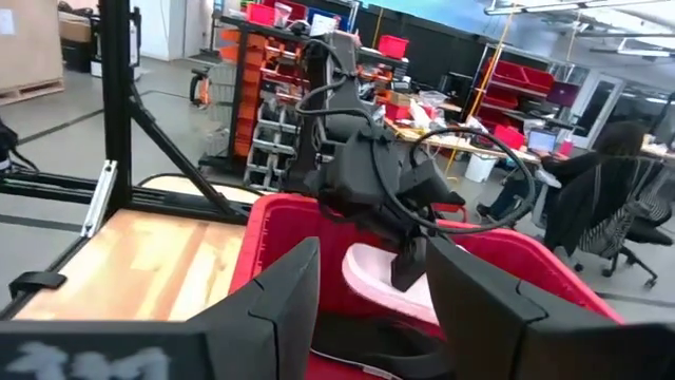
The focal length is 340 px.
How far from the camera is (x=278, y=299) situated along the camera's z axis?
0.214 feet

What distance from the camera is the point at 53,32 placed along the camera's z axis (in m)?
3.286

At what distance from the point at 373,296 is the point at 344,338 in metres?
0.137

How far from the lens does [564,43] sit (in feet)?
15.276

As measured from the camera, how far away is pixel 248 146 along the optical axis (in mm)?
2690

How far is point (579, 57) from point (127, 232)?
227.43 inches

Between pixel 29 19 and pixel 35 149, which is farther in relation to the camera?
pixel 29 19

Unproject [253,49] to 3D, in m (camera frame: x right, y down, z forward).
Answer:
(-0.602, -1.009, 2.398)

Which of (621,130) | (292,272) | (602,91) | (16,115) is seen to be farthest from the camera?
(602,91)

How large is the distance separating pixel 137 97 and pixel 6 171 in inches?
12.75

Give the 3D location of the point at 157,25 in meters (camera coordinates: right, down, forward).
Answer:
(-2.737, -2.509, 5.106)

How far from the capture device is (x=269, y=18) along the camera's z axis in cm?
220.9

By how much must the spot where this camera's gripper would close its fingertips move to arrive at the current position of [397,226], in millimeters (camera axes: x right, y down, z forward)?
(55, 20, 279)

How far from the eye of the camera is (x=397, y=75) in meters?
2.711

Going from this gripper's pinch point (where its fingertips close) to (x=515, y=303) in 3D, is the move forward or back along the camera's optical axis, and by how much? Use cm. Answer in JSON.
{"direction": "back", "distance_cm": 4.6}

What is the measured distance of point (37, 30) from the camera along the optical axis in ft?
10.206

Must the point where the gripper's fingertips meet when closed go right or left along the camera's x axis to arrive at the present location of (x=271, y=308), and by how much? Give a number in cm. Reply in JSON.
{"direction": "left", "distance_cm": 2.3}

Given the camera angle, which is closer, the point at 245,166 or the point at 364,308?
the point at 364,308

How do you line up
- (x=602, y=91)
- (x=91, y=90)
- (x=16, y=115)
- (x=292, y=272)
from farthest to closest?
(x=602, y=91) → (x=91, y=90) → (x=16, y=115) → (x=292, y=272)

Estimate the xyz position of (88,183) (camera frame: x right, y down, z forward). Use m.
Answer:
(-0.541, -0.020, 0.728)

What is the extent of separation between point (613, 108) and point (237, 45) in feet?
16.248

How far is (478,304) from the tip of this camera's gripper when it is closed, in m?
0.042

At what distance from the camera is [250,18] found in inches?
90.33

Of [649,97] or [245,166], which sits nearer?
[245,166]

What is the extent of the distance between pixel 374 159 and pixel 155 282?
1.445 feet

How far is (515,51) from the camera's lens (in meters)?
4.768

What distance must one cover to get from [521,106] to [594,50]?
1.317 metres
